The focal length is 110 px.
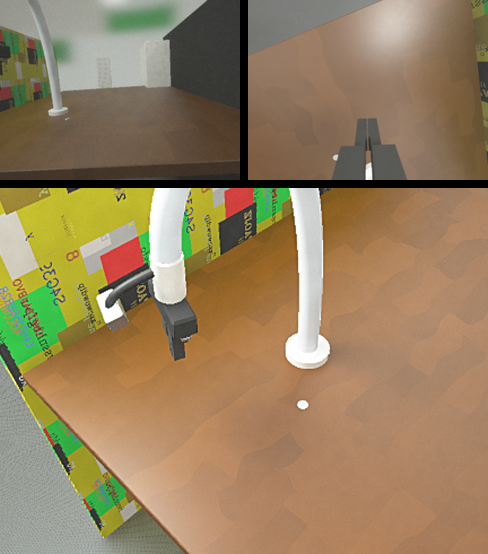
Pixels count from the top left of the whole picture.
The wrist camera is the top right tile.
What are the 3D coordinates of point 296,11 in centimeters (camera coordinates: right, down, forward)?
(-63.8, -69.4, 96.6)

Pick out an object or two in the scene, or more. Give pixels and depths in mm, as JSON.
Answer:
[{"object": "coin", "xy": [335, 157], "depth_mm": 331}]

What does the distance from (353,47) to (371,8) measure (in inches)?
3.56

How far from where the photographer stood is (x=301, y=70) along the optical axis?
263mm

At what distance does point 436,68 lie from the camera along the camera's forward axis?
0.286 metres

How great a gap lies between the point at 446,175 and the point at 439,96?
30.9cm

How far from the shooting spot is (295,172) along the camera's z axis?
33.7cm

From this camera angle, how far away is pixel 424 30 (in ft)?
0.853

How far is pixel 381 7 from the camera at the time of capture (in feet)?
0.792

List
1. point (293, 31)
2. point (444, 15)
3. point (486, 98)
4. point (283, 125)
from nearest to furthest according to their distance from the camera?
point (444, 15), point (283, 125), point (486, 98), point (293, 31)

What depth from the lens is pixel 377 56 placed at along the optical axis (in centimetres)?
26.7

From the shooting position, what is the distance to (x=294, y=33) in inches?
39.65

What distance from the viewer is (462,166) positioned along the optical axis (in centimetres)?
38.2

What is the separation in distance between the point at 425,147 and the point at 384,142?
138mm

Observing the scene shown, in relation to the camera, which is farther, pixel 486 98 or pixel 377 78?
pixel 486 98

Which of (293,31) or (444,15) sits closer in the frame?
(444,15)

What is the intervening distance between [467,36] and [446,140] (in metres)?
0.303

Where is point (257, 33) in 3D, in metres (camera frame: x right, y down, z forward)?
(-0.999, -0.515, 0.986)
